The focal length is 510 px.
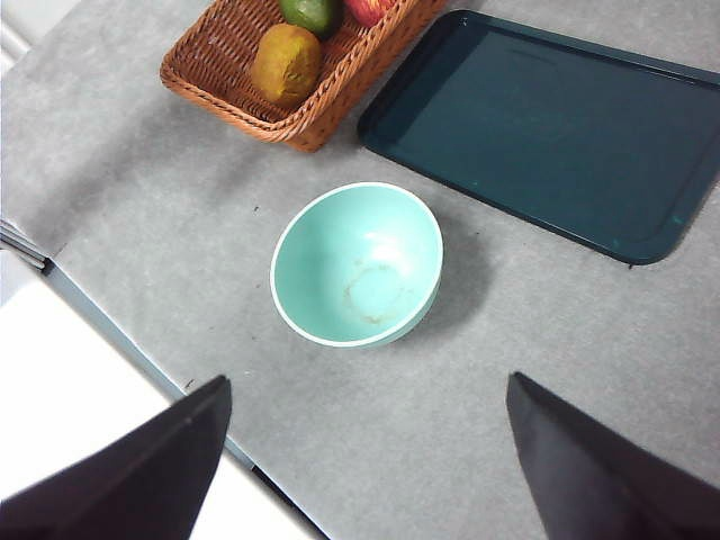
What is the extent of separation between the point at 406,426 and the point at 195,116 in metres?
0.38

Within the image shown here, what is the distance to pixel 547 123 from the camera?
1.298 ft

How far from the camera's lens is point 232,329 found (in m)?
0.41

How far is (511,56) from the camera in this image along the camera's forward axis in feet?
1.42

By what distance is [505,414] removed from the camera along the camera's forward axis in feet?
1.05

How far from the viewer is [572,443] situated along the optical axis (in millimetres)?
90

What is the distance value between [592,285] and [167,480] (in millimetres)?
308

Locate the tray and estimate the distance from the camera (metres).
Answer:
(540,128), 0.396 metres

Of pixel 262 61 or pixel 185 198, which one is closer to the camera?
pixel 262 61

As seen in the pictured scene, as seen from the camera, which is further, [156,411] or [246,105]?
[246,105]

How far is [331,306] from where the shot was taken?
15.09 inches

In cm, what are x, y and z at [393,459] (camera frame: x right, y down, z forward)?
(1.6, 12.3, 32.8)

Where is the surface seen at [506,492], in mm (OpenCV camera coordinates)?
(81, 132, 301)

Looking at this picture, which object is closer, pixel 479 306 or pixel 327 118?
pixel 479 306

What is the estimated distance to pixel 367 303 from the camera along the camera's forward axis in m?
0.38

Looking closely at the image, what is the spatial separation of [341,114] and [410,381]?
0.24 meters

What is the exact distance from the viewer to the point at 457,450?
12.54 inches

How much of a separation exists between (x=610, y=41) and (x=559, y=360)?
0.27 metres
